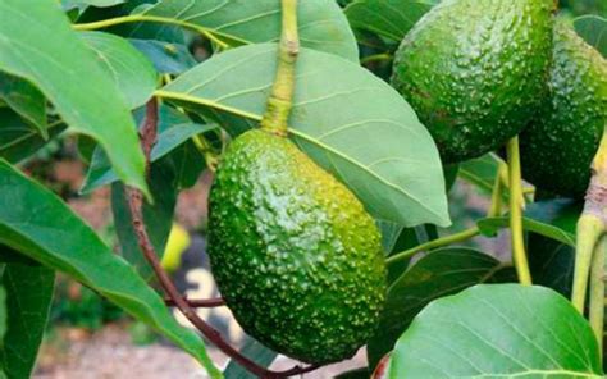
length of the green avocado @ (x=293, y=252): 104 mm
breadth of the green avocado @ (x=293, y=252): 71 mm
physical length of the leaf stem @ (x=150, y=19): 72 mm
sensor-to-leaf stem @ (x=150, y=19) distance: 912 mm
